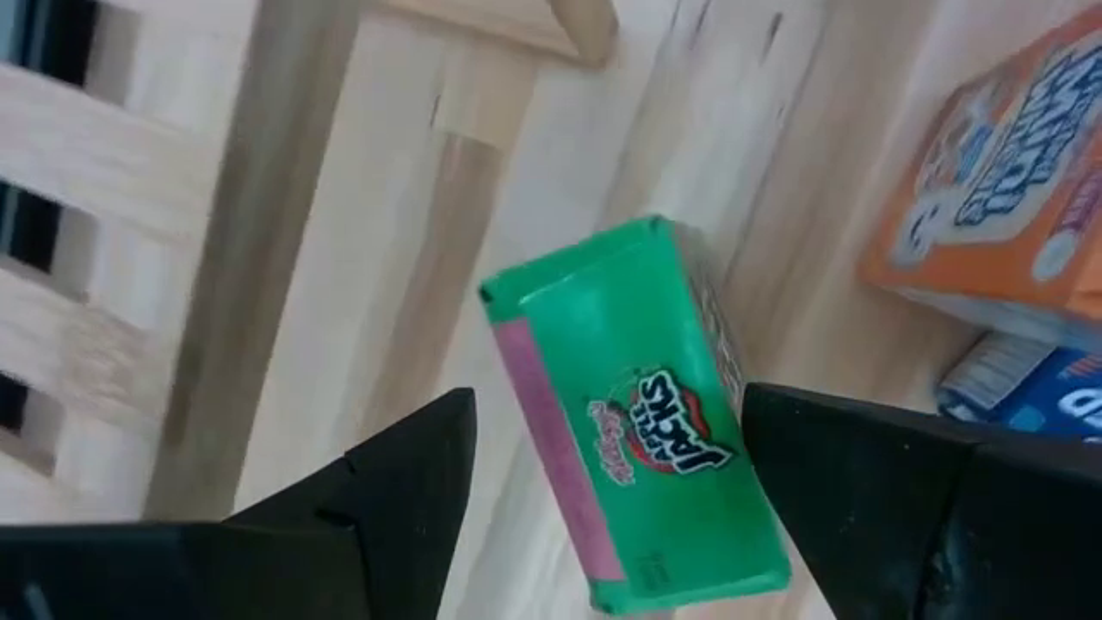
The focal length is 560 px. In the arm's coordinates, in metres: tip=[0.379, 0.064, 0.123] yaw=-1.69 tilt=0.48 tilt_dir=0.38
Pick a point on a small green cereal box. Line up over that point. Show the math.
Small green cereal box: at (629, 412)
Where the gripper would land: (607, 412)
Error right in the picture ≈ 0.005 m
Error up in the picture ≈ 0.001 m
Picture right, in the arm's axes = (cos(yaw), sin(yaw)) = (cos(-1.69), sin(-1.69)) = (-0.119, -0.993)
Picture up, in the arm's axes = (-sin(yaw), cos(yaw)) = (0.993, -0.119)
Move = error right * picture right + error up * picture up = 0.005 * (-0.119, -0.993) + 0.001 * (0.993, -0.119) = (0.000, -0.005) m
Target = tip + move = (0.379, 0.064) + (0.000, -0.005) = (0.379, 0.059) m
Distance to move = sqrt(0.000^2 + (-0.005)^2) = 0.005 m
Lined up to begin with (within 0.02 m)? 0.005 < 0.02, so yes
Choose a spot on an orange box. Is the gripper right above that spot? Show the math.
Orange box: at (999, 173)
Where the gripper would land: (607, 412)
Error right in the picture ≈ 0.087 m
Error up in the picture ≈ 0.054 m
Picture right, in the arm's axes = (cos(yaw), sin(yaw)) = (cos(-1.69), sin(-1.69)) = (-0.119, -0.993)
Picture up, in the arm's axes = (-sin(yaw), cos(yaw)) = (0.993, -0.119)
Move = error right * picture right + error up * picture up = 0.087 * (-0.119, -0.993) + 0.054 * (0.993, -0.119) = (0.043, -0.093) m
Target = tip + move = (0.379, 0.064) + (0.043, -0.093) = (0.422, -0.029) m
Distance to move = sqrt(0.043^2 + (-0.093)^2) = 0.102 m
Lined up (within 0.02 m)? 0.102 >= 0.02, so no
